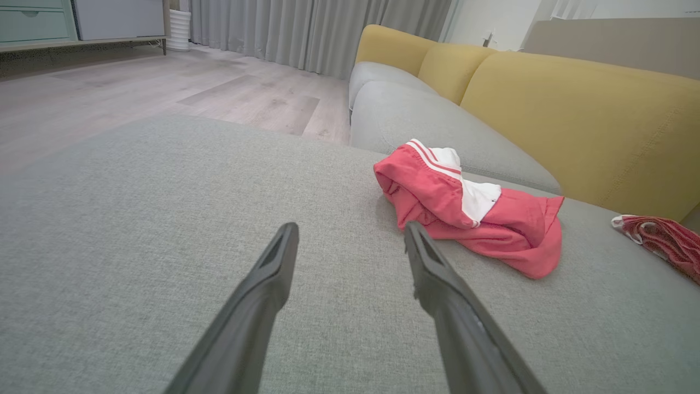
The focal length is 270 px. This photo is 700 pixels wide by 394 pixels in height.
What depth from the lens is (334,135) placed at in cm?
161.7

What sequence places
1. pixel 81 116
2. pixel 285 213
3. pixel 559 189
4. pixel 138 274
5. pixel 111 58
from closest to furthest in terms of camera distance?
pixel 138 274
pixel 285 213
pixel 559 189
pixel 81 116
pixel 111 58

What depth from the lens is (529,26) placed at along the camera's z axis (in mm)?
1585

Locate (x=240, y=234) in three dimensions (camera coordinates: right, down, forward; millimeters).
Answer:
(-94, 22, 228)

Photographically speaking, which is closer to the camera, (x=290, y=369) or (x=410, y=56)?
(x=290, y=369)

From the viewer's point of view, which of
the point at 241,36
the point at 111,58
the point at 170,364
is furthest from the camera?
the point at 241,36

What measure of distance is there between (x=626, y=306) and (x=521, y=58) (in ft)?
4.25

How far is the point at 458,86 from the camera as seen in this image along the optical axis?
5.406 feet

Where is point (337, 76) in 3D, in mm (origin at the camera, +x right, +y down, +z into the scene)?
(-168, -1765, 3541)

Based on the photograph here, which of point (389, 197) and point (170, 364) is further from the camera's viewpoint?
point (389, 197)

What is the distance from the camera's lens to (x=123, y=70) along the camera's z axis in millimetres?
1769

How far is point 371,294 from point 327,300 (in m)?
0.04

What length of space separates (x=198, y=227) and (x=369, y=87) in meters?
1.32

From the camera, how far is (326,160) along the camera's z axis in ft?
1.26

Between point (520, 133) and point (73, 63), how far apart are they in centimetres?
266.6

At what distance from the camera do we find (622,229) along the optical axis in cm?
42.0

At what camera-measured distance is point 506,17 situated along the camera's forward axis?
1848 millimetres

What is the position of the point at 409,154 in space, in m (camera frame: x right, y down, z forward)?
(0.065, -0.059, 0.293)

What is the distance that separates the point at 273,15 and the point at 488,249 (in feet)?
12.84

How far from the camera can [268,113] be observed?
1702mm

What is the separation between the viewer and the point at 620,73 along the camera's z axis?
0.71 metres

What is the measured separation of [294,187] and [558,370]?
286 millimetres

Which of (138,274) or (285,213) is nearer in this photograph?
(138,274)
